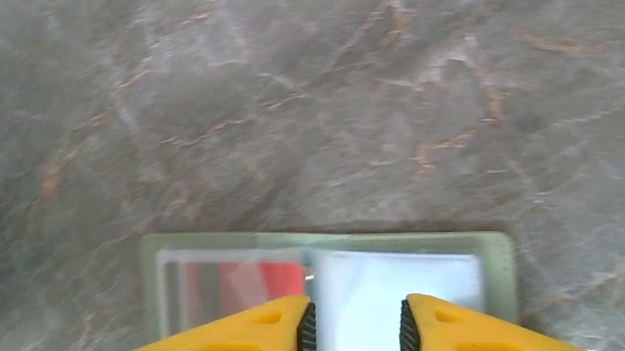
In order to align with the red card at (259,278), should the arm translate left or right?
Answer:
left
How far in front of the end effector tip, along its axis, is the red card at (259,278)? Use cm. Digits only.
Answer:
7.1
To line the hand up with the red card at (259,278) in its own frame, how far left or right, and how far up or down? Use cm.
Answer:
left 4.2, then down 5.5
